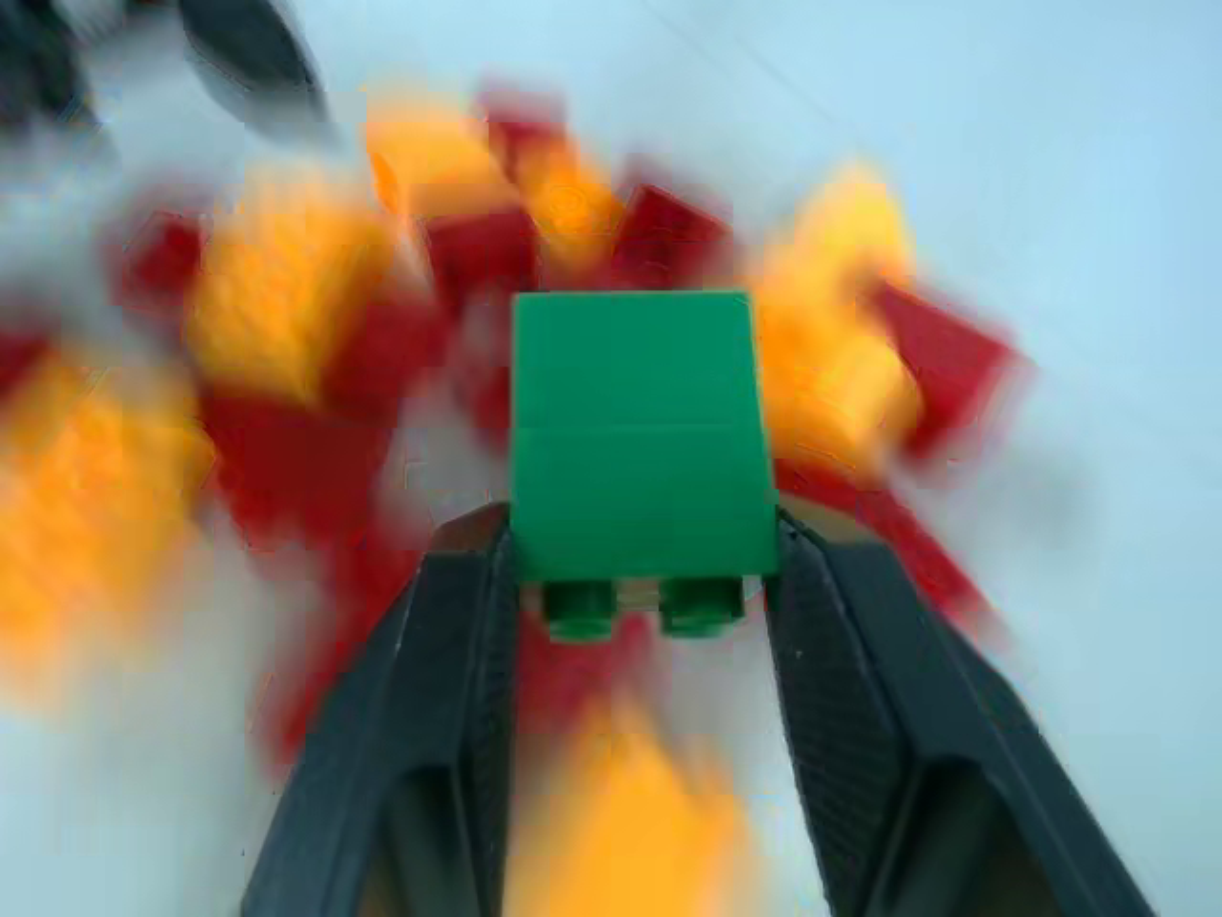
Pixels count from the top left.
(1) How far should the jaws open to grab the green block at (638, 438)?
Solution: 1.2 in.
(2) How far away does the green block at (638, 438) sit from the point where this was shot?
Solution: 3.6 in.
